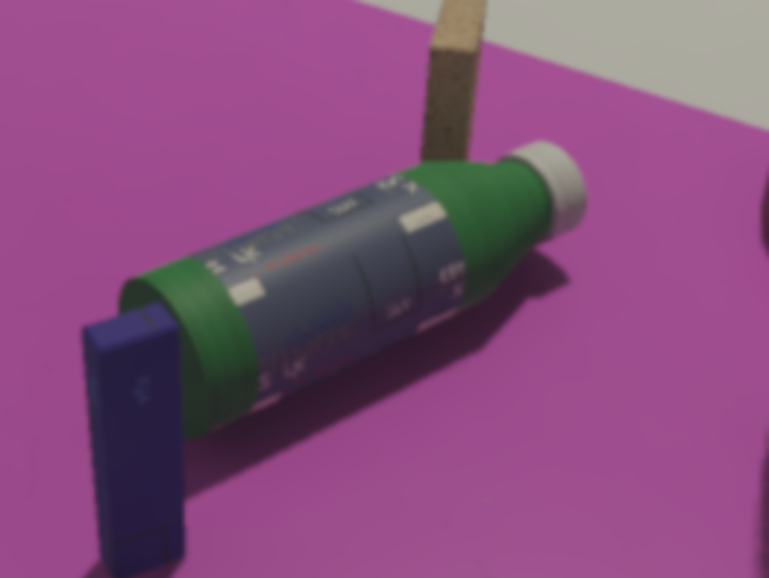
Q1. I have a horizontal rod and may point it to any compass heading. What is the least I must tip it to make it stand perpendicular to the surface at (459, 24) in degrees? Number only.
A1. 90

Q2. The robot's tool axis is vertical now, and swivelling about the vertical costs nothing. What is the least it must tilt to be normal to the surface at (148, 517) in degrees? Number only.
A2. 90

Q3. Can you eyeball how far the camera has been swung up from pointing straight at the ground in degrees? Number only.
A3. 53

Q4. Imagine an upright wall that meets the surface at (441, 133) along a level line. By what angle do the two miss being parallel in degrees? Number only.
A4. 0

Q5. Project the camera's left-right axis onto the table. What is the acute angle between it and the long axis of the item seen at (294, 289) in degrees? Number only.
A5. 40

